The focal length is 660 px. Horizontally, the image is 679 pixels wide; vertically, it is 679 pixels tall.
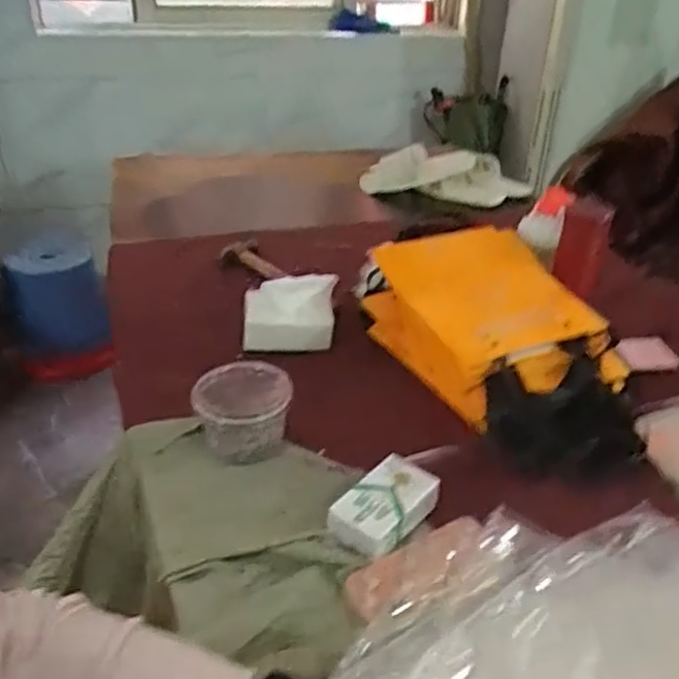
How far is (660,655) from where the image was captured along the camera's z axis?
521mm

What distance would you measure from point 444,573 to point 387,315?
0.46 meters

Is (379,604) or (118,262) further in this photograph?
(118,262)

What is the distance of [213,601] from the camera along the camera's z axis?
62.1 centimetres

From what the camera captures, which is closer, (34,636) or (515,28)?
(34,636)

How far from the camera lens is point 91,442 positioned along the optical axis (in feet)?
5.58

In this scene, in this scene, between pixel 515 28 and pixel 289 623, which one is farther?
pixel 515 28

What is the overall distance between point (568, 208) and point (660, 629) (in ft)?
1.94

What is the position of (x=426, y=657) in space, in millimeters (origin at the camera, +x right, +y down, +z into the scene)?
(68, 249, 520)

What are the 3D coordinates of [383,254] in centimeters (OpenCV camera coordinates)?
(6.7, -12.9, 100.8)

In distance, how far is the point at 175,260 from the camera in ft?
3.68

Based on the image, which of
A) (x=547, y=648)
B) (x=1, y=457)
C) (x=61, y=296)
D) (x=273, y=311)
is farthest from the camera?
(x=61, y=296)

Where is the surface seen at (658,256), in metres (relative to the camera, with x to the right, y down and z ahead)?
(0.848, -0.220, 1.764)

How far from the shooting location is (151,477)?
2.460ft

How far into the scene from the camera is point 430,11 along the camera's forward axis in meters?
2.37

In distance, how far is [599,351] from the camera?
81.0cm

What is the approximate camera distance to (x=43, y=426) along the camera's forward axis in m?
1.71

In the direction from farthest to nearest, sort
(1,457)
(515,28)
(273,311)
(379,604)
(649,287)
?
(515,28)
(1,457)
(649,287)
(273,311)
(379,604)

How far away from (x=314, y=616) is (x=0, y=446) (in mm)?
1270

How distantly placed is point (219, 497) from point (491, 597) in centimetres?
31.5

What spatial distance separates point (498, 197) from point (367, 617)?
106.4cm

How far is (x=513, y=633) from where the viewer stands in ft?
1.77

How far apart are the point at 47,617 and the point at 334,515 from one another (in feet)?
1.12
